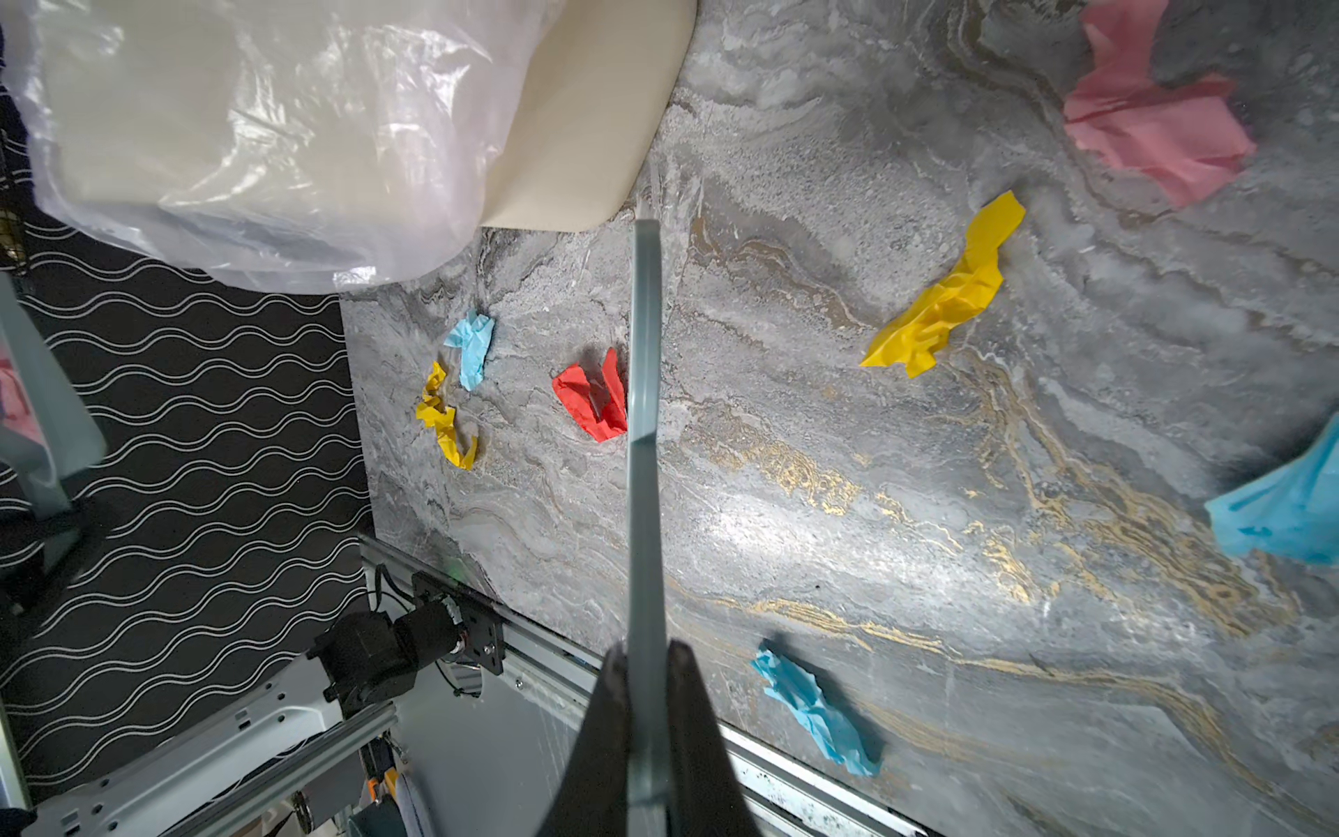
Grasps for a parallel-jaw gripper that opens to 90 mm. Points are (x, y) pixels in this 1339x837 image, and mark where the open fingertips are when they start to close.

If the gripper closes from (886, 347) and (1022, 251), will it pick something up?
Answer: No

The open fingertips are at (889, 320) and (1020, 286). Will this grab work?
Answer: No

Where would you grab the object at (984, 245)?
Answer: [[908, 274], [998, 334]]

